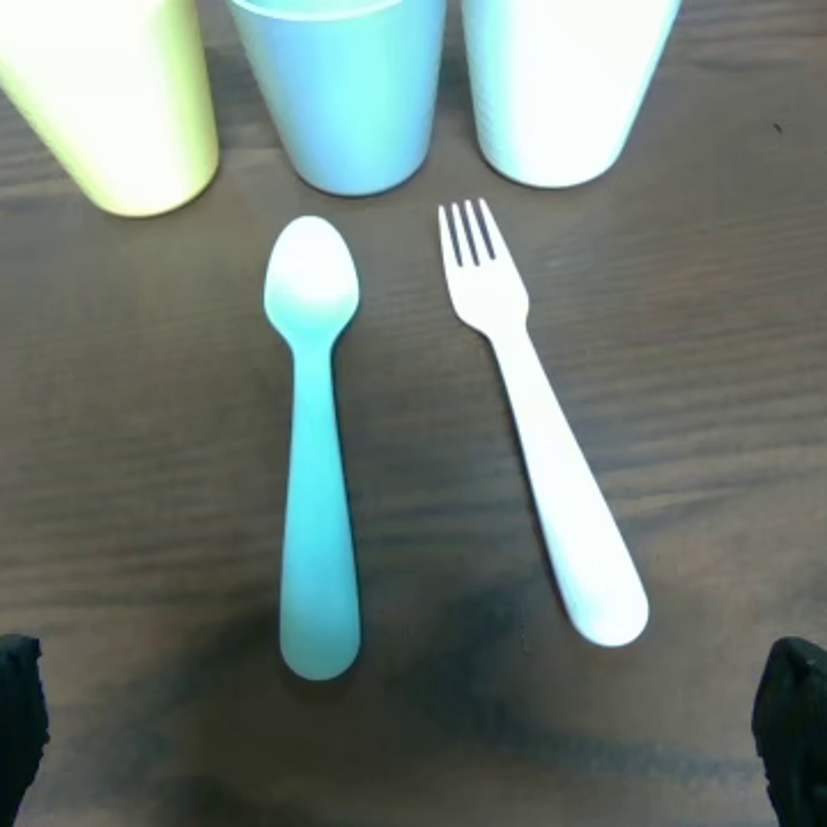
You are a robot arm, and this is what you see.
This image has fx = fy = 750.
the spoon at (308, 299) depth along approach from the gripper tips (mm): 181
gripper-closest of the fork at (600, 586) and the yellow cup: fork
TCP lateral offset to the spoon (mm; use signs: + is right): -28
